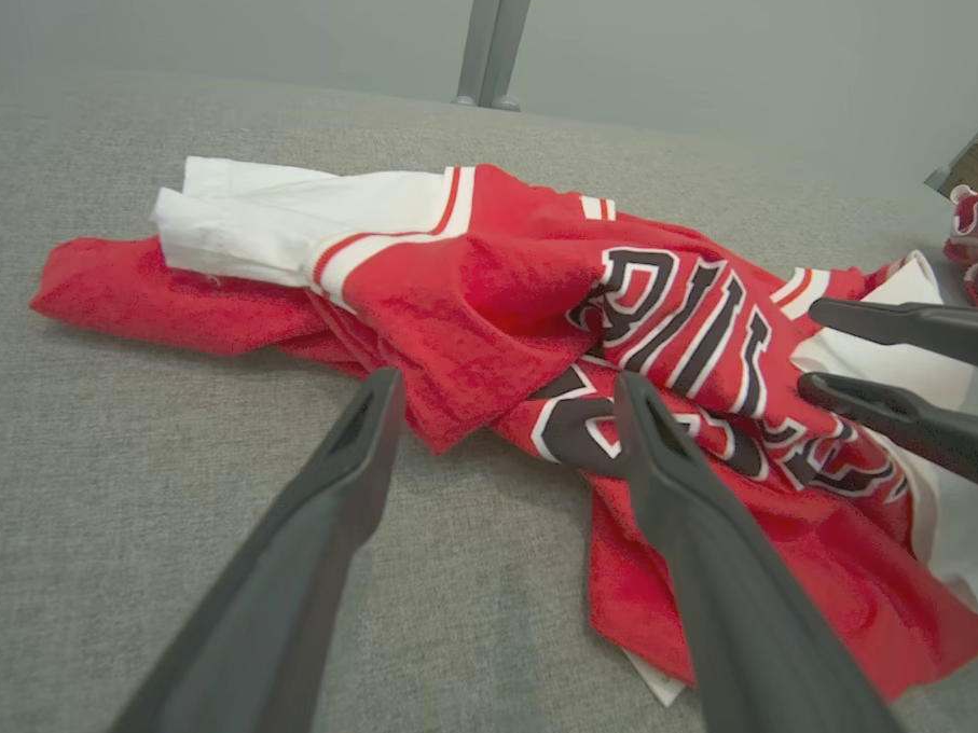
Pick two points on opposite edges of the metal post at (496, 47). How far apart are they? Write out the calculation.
Real span ≈ 6.1 cm
Opposite edges: (464, 43), (518, 50)
Apparent span = sqrt((518 - 464)^2 + (50 - 43)^2) = 54 px
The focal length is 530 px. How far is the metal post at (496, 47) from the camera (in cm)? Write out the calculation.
Distance from the camera = focal length * real span / apparent span = 530 * 6.1 / 54 = 59.9 cm
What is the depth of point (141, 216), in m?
0.201
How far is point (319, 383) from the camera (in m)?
0.172
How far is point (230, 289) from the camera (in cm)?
16.0
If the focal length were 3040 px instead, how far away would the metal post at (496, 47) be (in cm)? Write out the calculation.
Distance from the camera = focal length * real span / apparent span = 3040 * 6.1 / 54 = 343.4 cm
